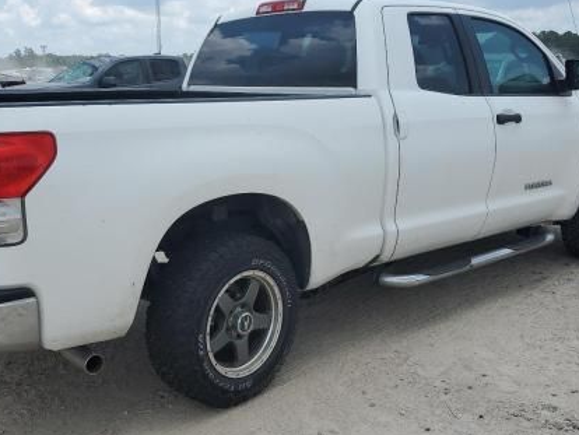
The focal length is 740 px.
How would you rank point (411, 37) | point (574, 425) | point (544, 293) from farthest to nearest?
point (544, 293) → point (411, 37) → point (574, 425)

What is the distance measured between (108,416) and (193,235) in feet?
3.26

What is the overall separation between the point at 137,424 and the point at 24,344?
0.92 metres

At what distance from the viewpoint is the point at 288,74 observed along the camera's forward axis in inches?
174

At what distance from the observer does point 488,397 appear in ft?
12.3

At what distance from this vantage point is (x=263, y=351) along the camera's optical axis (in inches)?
143

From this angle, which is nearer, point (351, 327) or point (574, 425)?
point (574, 425)

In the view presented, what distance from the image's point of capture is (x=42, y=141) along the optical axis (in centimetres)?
266

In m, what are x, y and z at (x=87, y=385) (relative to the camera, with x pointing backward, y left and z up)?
(-3.86, 1.07, -0.89)

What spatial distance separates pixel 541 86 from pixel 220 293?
3.12 meters

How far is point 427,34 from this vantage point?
4.53 metres

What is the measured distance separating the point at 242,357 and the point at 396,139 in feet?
4.71

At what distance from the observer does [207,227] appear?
350 cm

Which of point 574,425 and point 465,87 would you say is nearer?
point 574,425

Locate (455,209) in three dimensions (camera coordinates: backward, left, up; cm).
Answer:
(-453, -99, 5)

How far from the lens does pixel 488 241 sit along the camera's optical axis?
6.45 metres

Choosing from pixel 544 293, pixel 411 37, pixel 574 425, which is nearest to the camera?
pixel 574 425

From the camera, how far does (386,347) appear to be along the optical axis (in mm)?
4386

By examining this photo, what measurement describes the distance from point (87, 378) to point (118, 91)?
1762 millimetres

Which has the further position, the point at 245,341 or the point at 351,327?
the point at 351,327

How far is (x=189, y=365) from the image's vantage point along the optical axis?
325 centimetres

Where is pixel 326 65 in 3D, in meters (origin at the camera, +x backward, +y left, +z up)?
(-4.27, -0.21, 0.86)

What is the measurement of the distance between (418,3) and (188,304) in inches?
96.8
